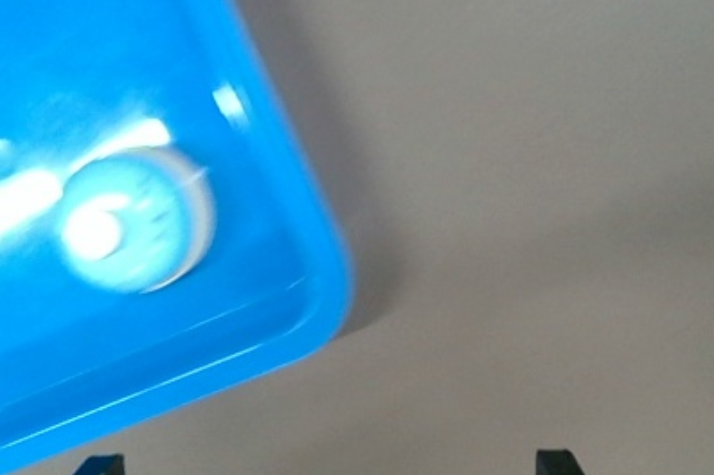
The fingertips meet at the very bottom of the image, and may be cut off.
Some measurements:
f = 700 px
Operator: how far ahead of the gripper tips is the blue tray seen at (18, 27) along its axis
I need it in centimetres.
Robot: 15.8 centimeters
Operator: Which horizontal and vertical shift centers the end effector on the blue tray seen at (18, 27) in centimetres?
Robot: left 14.5 centimeters; up 12.3 centimeters
